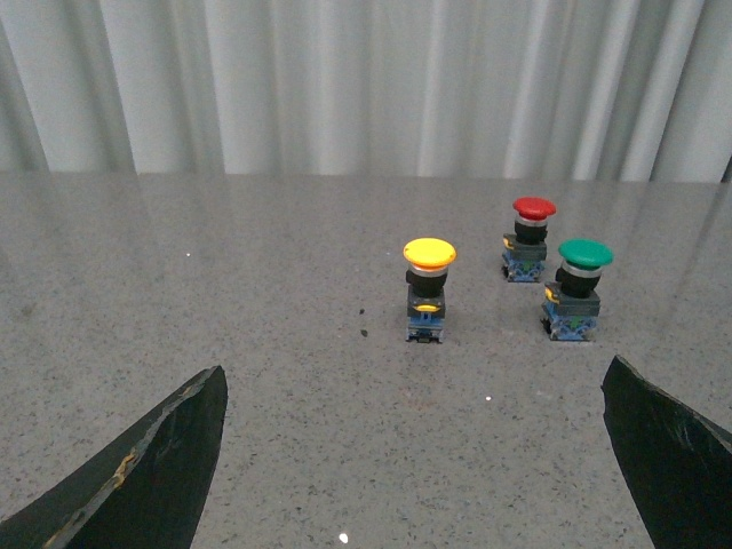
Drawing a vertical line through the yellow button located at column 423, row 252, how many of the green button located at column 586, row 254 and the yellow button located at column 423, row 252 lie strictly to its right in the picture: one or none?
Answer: One.
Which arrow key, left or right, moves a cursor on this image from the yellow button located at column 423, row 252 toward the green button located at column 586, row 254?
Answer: Right.
